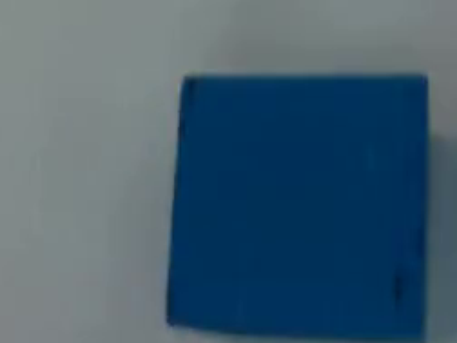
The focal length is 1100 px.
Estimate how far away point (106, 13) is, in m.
0.302
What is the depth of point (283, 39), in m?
0.287
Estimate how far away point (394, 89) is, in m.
0.220
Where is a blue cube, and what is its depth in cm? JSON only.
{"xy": [300, 209], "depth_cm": 22.1}
